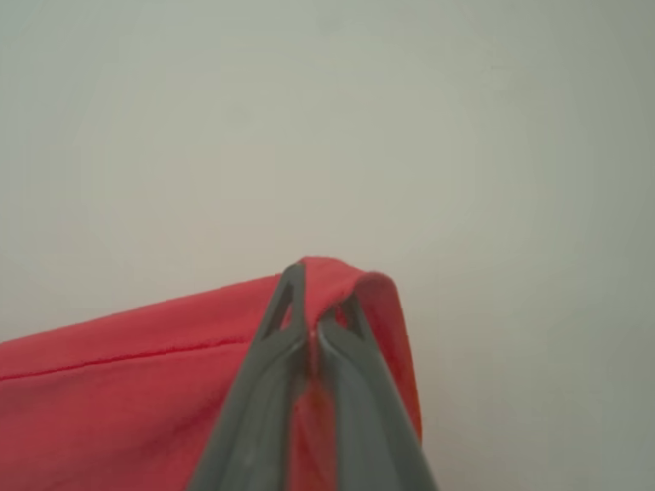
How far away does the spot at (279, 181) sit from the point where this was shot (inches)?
I'd estimate 13.1 in.
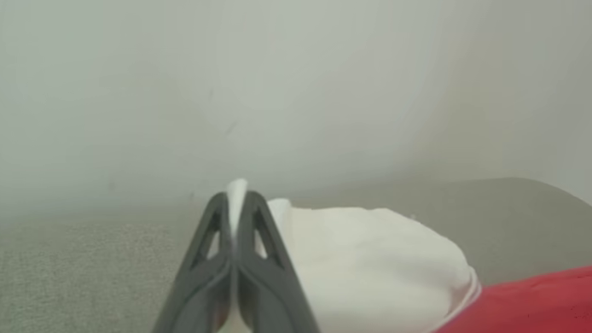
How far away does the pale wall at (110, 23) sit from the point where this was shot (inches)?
I'd estimate 12.9 in.
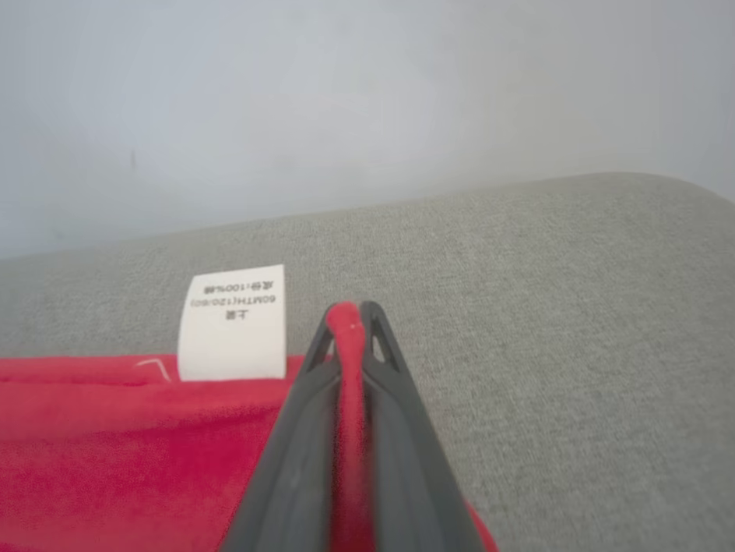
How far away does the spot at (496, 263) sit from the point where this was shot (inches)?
I'd estimate 7.7 in.
